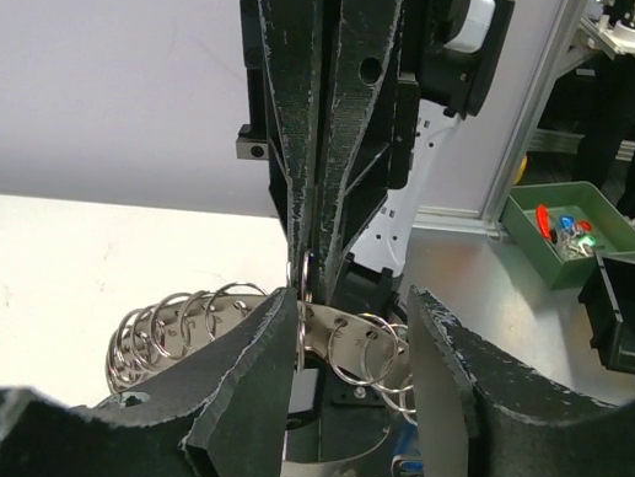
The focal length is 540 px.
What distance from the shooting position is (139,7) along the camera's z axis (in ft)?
2.389

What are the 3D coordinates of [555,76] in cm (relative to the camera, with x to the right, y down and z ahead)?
(35.0, -23.7, 75.2)

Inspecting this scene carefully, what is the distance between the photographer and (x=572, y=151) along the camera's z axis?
8.636 ft

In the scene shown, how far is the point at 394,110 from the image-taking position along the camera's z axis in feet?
0.706

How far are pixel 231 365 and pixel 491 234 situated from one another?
0.872 m

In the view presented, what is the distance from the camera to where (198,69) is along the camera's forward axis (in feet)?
2.559

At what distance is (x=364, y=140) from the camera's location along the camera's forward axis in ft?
0.685

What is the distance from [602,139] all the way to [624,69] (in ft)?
0.911

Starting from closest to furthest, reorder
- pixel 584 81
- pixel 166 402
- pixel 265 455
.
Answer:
pixel 166 402 < pixel 265 455 < pixel 584 81

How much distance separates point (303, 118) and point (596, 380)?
26.76 inches

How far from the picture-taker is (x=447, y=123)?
0.548 meters

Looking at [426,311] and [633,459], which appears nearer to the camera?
[633,459]

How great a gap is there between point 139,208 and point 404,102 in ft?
2.340

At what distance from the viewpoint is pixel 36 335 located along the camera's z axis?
26.18 inches

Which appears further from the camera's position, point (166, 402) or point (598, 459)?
point (166, 402)

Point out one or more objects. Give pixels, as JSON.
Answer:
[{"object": "green bin", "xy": [558, 234]}]

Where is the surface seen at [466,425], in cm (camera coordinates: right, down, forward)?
(1.9, 2.4, 6.8)

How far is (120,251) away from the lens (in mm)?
784
